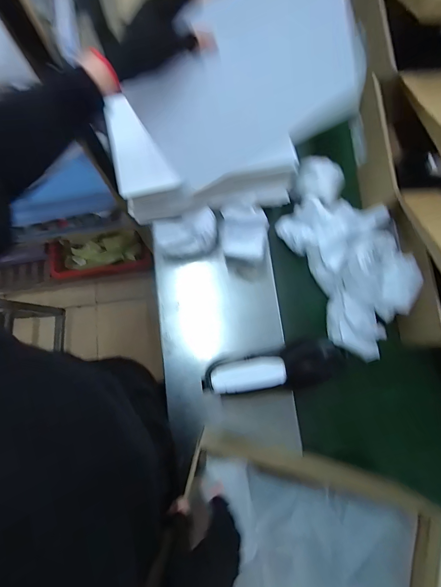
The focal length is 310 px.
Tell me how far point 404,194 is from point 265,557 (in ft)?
2.028

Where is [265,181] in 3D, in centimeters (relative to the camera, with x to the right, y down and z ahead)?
(8.3, -20.5, 56.1)

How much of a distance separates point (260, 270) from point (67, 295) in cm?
102.7

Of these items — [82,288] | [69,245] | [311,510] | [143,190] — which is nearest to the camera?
[311,510]

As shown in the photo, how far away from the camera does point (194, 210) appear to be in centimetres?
59.2

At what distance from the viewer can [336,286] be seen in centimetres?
57.8

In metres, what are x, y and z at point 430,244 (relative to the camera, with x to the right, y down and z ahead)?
(0.319, -0.076, 0.471)

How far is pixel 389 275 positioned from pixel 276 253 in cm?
23.6

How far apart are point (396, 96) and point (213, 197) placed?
398 mm

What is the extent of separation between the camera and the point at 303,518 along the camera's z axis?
0.452m

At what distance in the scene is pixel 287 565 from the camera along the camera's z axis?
45.1 cm

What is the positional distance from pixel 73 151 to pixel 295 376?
2.104 feet

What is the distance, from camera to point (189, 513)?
0.387 m

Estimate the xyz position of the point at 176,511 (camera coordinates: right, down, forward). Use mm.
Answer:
(-54, 267, 389)

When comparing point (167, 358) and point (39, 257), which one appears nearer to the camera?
point (167, 358)

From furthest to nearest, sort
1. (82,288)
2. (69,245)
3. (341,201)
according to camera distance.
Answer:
(82,288) → (69,245) → (341,201)

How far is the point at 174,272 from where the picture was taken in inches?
24.57

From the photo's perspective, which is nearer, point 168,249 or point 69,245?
point 168,249

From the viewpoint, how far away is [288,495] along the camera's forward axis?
0.448 meters

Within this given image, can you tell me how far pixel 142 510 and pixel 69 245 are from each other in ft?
3.246

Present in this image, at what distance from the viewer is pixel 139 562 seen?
0.352m

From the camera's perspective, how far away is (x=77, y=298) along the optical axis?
1348 mm

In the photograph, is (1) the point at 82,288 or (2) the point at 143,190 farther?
(1) the point at 82,288
